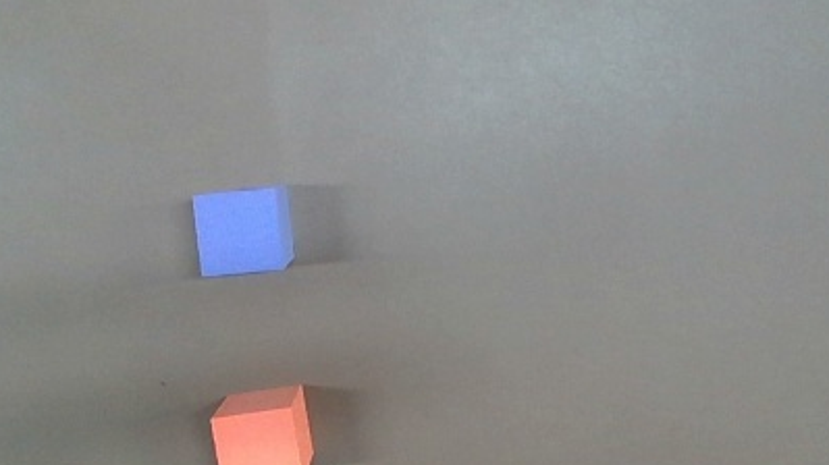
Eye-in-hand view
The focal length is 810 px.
After spinning the image a full circle, would the orange block at (262,426) lie right or left of centre? Answer: left
If a scanner read this picture from top to bottom, which of the orange block at (262,426) or the blue block at (244,227) would get scanned first? Answer: the blue block
Is a right pan the correct fix for the blue block at (244,227) being off-centre? Answer: no
